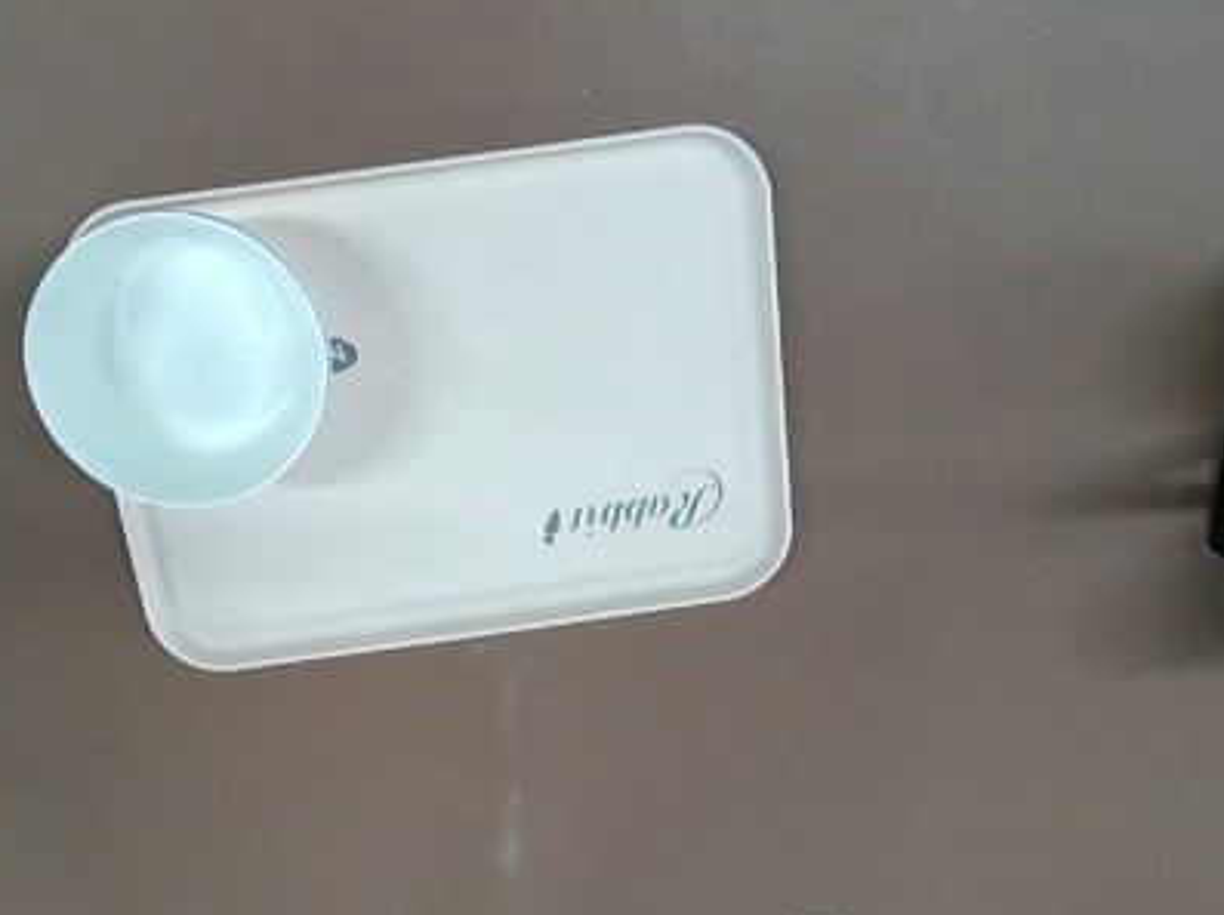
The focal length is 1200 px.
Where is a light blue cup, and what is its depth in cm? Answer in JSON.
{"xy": [177, 352], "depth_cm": 51.3}
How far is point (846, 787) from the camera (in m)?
0.622
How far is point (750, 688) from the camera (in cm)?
60.0
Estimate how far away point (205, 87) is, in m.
0.497
